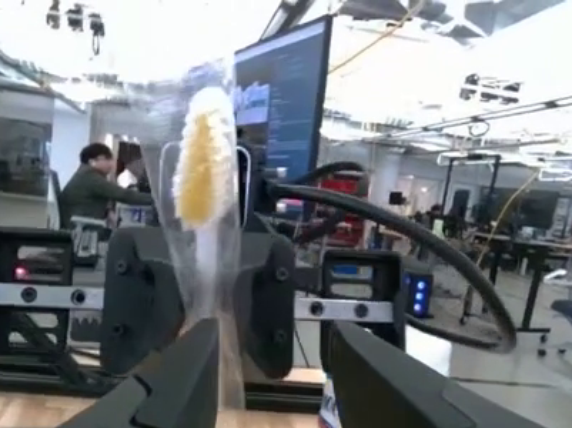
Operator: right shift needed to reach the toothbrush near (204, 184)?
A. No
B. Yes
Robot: A. No
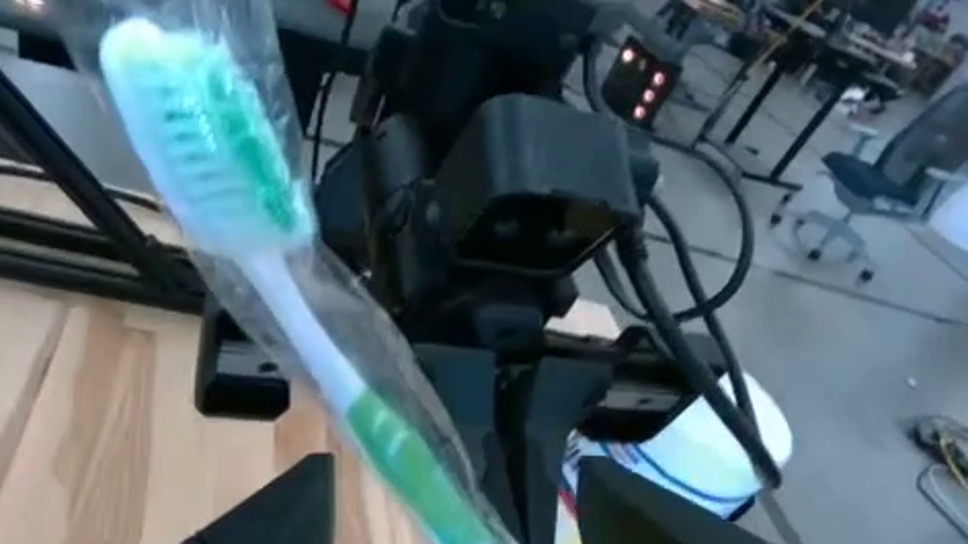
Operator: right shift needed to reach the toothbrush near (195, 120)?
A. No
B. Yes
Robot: A. No
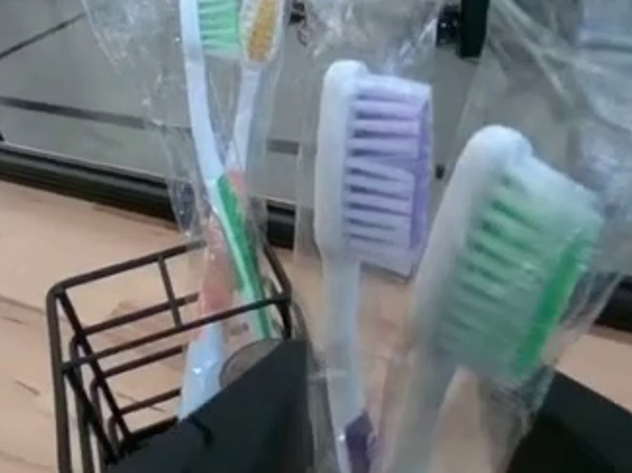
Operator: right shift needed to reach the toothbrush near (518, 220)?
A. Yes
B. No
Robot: A. Yes
